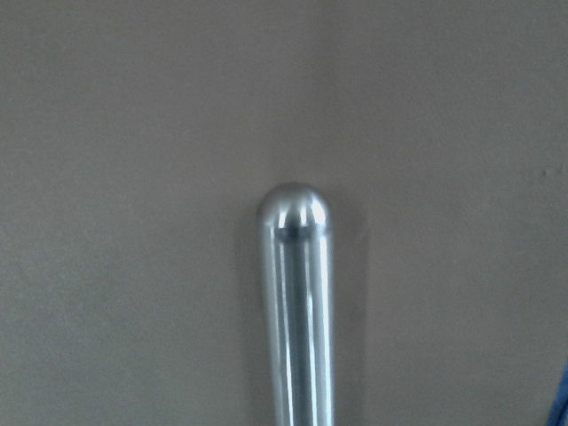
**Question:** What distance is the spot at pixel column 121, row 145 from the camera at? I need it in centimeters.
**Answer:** 13.0 centimeters

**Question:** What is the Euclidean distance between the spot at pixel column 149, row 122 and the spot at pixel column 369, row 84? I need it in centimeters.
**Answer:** 6.8 centimeters

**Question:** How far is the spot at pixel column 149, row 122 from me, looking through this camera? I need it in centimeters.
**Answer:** 12.7 centimeters

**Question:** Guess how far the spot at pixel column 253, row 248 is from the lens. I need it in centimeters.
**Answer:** 14.9 centimeters

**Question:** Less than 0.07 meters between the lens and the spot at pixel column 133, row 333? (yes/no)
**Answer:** No

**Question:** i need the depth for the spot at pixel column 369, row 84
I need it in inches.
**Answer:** 4.8 inches

